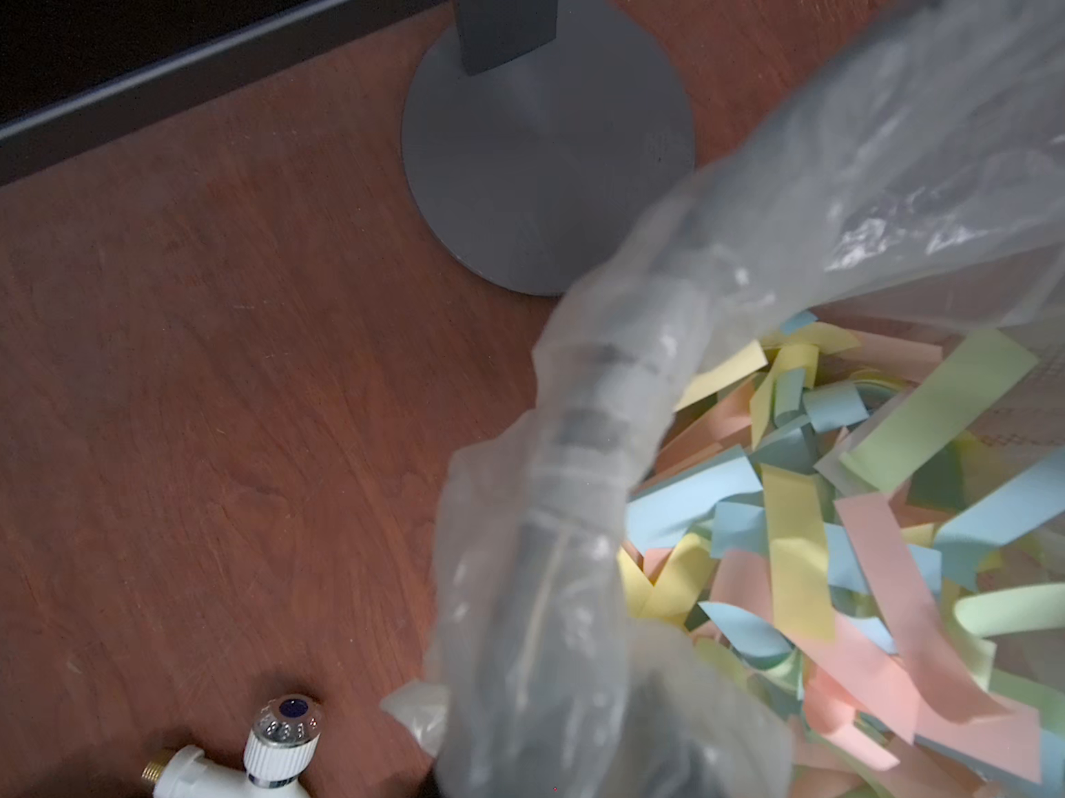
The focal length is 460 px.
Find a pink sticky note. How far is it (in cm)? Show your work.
Position in the image: (740, 586)
Opposite edges: (740, 607), (759, 555)
Apparent span = √((759 - 740)² + (607 - 555)²) = 55 px
Physical span ≈ 1.8 cm
Distance from the camera = focal length · physical span / apparent span = 460 · 1.8 / 55 = 15.1 cm
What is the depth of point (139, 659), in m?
0.284
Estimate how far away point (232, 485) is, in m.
0.292
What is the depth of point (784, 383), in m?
0.182
